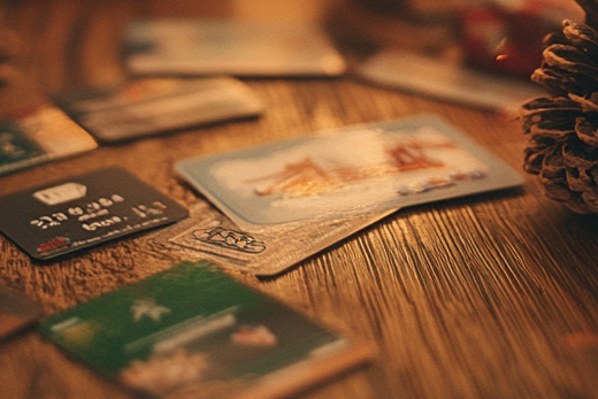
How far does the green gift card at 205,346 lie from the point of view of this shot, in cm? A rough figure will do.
25 cm
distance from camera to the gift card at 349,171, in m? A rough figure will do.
0.32 m
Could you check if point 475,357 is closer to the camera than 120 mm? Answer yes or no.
no
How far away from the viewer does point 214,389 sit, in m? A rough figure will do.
0.24 m
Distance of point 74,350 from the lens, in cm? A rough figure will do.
25 cm
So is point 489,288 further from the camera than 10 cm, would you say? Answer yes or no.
yes
